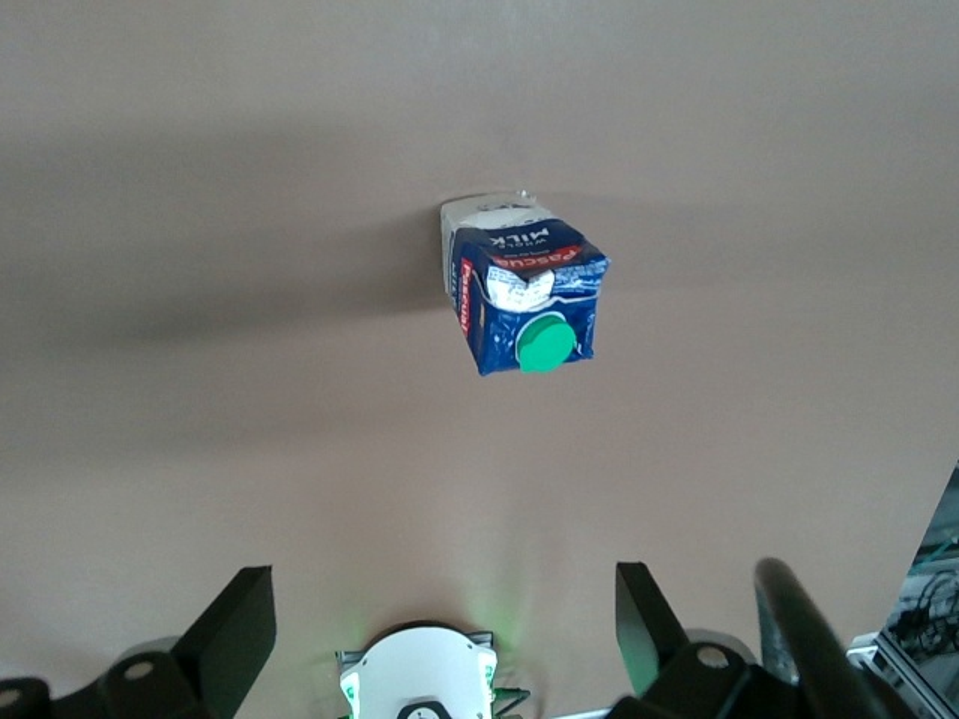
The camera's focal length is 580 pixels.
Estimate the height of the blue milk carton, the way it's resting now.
roughly 8 inches

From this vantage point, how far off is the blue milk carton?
roughly 11 inches

